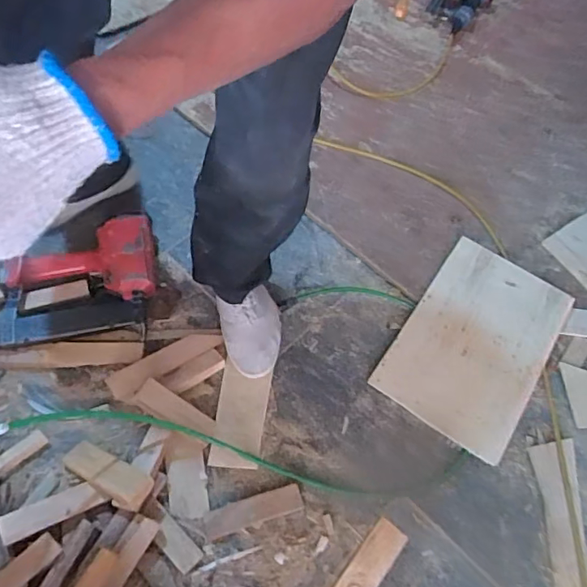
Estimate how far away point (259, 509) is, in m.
0.760
